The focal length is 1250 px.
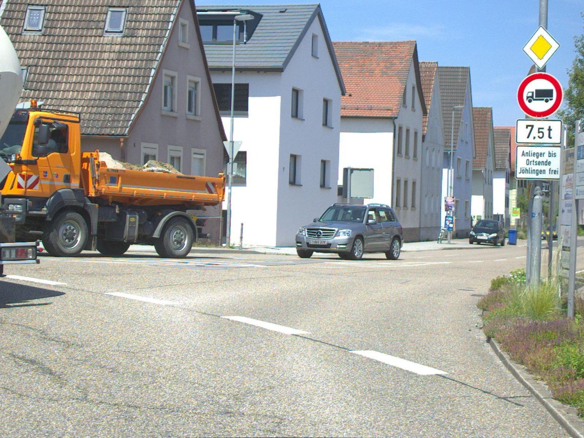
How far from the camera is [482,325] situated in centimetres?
1567

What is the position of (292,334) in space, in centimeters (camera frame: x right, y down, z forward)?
(1, 119, 1297)

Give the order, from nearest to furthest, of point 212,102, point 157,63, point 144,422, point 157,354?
1. point 144,422
2. point 157,354
3. point 157,63
4. point 212,102

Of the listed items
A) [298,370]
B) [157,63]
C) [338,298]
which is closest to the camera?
[298,370]

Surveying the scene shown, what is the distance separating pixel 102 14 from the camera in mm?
40484

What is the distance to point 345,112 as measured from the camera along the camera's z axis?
56.3 metres

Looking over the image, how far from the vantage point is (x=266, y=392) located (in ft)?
30.9

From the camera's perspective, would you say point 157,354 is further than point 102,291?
No

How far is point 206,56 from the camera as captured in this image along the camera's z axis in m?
42.0

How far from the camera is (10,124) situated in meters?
14.4

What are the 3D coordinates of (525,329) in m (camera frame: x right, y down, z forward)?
(2.38, 1.12, 12.79)

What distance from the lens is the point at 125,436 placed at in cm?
774

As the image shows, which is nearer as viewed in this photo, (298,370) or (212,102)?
(298,370)

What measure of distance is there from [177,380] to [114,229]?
18287 millimetres

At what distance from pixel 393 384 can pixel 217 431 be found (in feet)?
7.82

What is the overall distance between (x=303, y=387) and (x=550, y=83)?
7.86 m

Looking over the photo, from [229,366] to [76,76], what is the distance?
96.6 feet

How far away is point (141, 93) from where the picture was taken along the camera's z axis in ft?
126

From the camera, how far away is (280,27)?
5135cm

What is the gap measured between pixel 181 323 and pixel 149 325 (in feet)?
1.15

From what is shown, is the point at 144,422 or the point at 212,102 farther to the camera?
the point at 212,102

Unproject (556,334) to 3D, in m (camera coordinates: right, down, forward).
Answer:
(2.51, 1.09, 11.95)

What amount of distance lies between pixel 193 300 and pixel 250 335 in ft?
11.8
